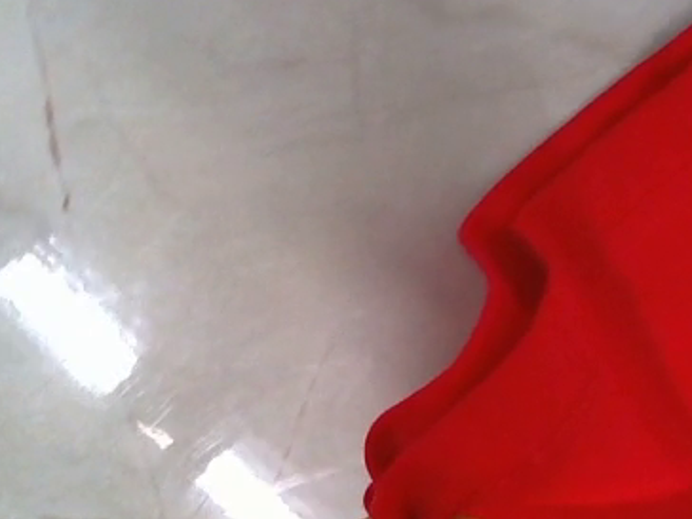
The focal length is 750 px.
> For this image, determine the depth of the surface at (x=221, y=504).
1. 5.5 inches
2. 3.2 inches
1. 5.5 inches
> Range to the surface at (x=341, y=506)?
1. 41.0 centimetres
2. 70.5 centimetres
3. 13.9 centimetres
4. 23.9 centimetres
3. 13.9 centimetres
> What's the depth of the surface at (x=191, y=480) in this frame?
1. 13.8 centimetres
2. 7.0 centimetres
1. 13.8 centimetres
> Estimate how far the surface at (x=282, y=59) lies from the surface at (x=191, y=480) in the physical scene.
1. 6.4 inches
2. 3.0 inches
2. 3.0 inches
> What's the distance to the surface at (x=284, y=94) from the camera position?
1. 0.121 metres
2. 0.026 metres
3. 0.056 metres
1. 0.121 metres
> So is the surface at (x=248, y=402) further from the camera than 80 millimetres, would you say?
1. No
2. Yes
2. Yes
